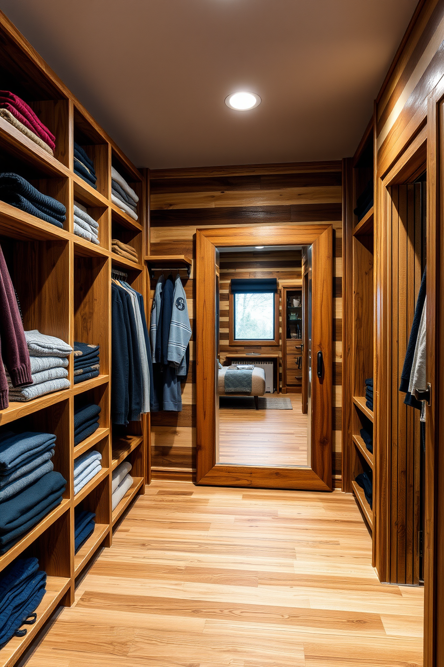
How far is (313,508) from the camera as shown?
2889 millimetres

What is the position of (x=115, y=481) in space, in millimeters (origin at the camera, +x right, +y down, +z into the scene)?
(-683, 950, 2650)

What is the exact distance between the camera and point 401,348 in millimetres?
2004

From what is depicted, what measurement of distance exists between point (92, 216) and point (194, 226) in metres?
1.04

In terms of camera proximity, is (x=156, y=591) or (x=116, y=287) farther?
(x=116, y=287)

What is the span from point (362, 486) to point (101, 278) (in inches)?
87.4

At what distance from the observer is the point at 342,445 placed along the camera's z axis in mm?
3154

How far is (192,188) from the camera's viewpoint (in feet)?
10.9

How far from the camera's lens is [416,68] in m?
1.60

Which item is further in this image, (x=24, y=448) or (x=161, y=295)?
(x=161, y=295)

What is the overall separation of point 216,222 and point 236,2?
1772mm

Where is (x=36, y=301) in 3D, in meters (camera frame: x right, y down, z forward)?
(-0.86, -0.15, 1.91)

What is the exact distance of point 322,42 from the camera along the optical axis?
71.2 inches

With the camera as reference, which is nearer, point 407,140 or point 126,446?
point 407,140

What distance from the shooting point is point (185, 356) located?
10.8 ft

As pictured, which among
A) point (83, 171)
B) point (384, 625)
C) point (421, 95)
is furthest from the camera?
point (83, 171)

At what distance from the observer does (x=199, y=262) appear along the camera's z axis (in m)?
3.22

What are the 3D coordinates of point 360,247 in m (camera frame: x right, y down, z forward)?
(1.00, -0.62, 2.99)

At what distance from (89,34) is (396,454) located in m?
2.35

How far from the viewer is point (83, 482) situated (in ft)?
6.98

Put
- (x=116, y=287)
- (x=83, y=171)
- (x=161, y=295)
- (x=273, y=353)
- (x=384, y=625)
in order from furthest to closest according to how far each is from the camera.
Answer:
1. (x=273, y=353)
2. (x=161, y=295)
3. (x=116, y=287)
4. (x=83, y=171)
5. (x=384, y=625)

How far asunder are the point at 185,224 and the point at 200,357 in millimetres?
1077

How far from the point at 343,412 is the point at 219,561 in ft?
4.73
